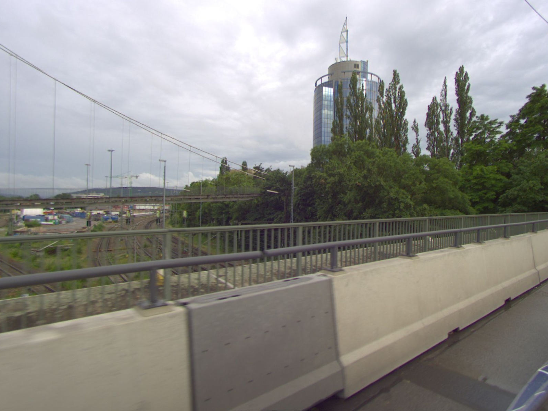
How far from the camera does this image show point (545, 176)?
3748 cm

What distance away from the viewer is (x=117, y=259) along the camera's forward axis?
56.8 metres

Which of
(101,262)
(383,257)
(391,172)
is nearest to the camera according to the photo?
(383,257)

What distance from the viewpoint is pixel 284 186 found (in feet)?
164

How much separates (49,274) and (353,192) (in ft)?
134

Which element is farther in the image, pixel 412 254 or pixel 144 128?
pixel 144 128

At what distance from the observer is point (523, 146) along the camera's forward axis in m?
46.1

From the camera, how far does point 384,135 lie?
2676 inches

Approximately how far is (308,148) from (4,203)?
35314 millimetres

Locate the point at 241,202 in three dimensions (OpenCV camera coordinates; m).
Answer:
(-5.77, -0.51, 61.26)

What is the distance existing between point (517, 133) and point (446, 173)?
23.4 meters

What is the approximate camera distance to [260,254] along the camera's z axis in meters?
54.4

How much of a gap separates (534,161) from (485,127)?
10.1m

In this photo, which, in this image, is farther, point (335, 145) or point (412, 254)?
point (335, 145)

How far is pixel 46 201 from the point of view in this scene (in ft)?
127

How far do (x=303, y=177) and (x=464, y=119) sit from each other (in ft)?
150

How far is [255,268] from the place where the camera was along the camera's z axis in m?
49.2

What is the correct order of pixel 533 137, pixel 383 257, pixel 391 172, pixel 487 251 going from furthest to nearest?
pixel 533 137
pixel 391 172
pixel 383 257
pixel 487 251

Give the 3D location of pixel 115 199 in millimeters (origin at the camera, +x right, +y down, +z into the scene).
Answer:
(-19844, -749, 42608)

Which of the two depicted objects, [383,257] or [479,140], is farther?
[479,140]

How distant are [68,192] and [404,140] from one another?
60.3 metres

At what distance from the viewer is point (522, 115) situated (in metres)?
49.1

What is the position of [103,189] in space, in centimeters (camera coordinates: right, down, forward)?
(-2307, -207, 4630)
